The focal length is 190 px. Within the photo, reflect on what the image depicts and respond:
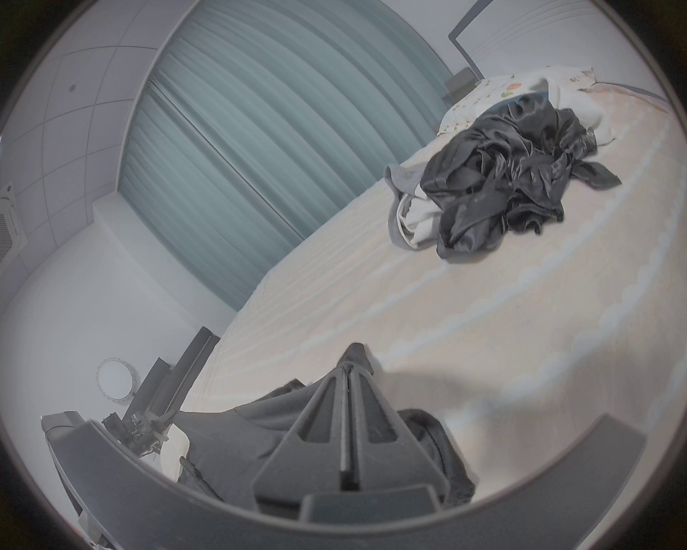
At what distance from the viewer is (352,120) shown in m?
1.080

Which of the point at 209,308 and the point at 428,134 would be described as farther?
the point at 209,308

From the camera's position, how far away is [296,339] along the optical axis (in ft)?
1.128

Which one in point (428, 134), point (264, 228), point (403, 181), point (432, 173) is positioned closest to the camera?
point (432, 173)

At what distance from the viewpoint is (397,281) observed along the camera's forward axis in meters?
0.256

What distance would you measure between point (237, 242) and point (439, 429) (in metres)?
2.027

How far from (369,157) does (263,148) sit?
2.725ft

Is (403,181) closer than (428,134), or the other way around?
(403,181)

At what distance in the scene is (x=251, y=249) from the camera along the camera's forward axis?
1.752 m

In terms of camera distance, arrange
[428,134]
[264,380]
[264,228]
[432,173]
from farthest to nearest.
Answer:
[264,228] > [428,134] > [264,380] > [432,173]

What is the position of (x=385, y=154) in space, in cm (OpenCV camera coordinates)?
(31.3, -87.4, 118.6)

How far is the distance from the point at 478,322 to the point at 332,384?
0.135 metres

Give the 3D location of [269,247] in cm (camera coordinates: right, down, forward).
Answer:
(-71.0, -26.9, 172.3)

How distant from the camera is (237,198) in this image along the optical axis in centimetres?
145.8

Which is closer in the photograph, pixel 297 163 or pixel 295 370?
pixel 295 370

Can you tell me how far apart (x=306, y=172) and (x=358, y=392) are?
153.7 cm

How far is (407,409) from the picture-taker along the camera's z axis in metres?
0.123

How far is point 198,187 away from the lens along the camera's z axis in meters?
1.368

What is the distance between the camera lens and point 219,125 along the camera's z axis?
42.90 inches

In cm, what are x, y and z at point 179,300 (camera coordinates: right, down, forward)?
(-199.2, 30.3, 180.4)

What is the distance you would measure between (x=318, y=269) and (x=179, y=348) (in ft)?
7.635

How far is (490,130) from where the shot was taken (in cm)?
17.2

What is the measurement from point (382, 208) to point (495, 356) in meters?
0.525
